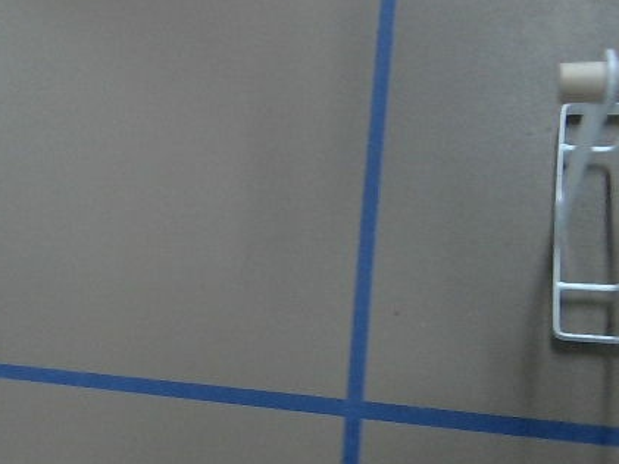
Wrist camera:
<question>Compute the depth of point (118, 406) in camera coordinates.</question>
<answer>about 42.6 cm</answer>
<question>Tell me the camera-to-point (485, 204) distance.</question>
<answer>about 40.0 cm</answer>
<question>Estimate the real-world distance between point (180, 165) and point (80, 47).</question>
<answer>about 13.6 cm</answer>
